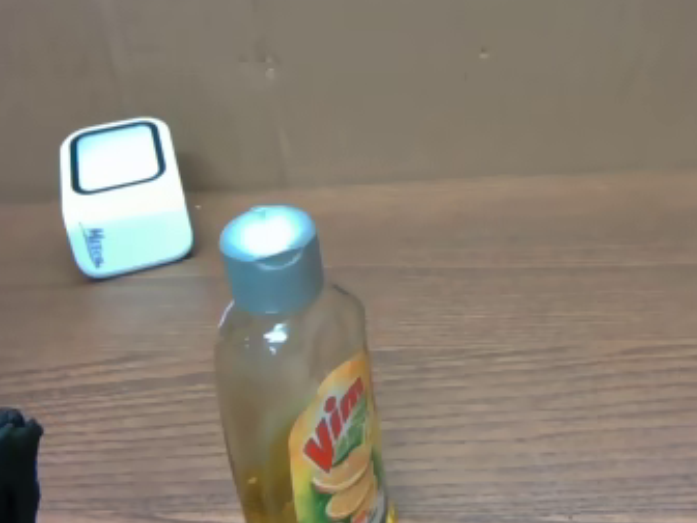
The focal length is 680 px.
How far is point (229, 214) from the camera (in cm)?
61.7
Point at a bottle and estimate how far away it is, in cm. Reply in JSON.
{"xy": [299, 414], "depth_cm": 22.0}
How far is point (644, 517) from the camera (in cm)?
29.0
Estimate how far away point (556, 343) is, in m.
0.403
